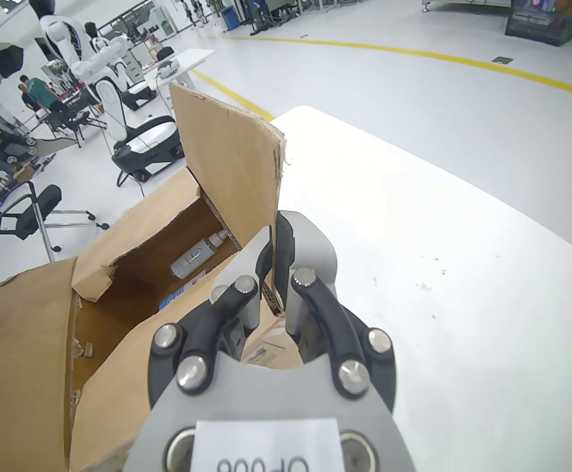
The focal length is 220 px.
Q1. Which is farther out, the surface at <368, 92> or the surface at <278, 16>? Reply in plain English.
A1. Looking at the surface at <368, 92> and the surface at <278, 16>, the one further back is the surface at <278, 16>.

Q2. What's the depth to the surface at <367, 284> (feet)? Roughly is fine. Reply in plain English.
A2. Looking through the camera, the surface at <367, 284> is about 1 foot away.

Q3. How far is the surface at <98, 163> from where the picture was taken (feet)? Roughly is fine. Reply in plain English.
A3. The distance between the camera and the surface at <98, 163> comes out to 9 feet.

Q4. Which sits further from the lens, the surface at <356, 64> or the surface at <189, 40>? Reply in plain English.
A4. Looking at the surface at <189, 40> and the surface at <356, 64>, the one further back is the surface at <189, 40>.

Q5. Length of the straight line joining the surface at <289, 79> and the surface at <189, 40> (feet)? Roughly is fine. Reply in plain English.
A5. Between the surface at <289, 79> and the surface at <189, 40>, the distance is 15 feet.

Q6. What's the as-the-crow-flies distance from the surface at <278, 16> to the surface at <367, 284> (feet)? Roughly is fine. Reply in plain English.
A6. Taking depth into account, the surface at <278, 16> and the surface at <367, 284> are 18 feet apart.

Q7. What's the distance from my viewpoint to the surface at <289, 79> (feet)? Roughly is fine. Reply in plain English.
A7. The distance from the camera to the surface at <289, 79> is 8 feet.

